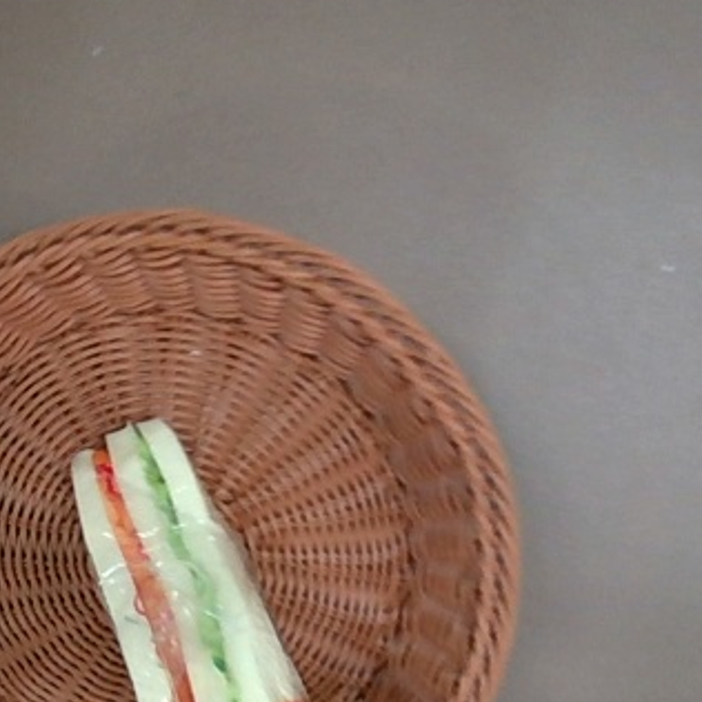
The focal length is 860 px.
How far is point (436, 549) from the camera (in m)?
0.373
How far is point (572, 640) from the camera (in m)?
0.409
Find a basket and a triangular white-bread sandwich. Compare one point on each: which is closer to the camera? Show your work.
Basket: at (341, 440), depth ≈ 38.1 cm
Triangular white-bread sandwich: at (216, 685), depth ≈ 29.6 cm
Comparison: 29.6 < 38.1
Closer: triangular white-bread sandwich
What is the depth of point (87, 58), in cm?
37.1
